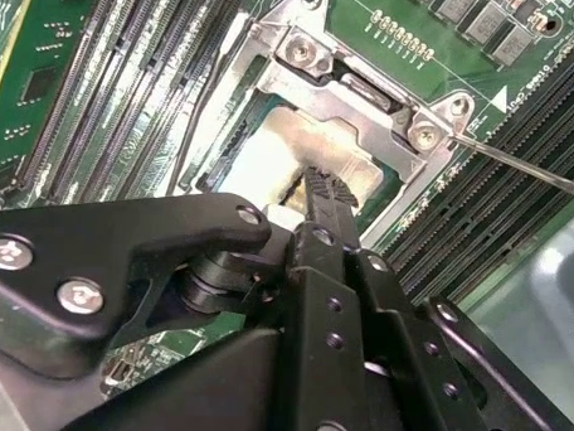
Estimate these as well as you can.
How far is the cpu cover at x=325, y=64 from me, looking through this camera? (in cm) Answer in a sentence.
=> The cpu cover at x=325, y=64 has a depth from the camera of 14.8 cm.
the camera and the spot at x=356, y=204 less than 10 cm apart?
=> nope
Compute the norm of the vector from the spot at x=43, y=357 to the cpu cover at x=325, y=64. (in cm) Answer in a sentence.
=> The 3D distance between the spot at x=43, y=357 and the cpu cover at x=325, y=64 comes to 11.3 cm.
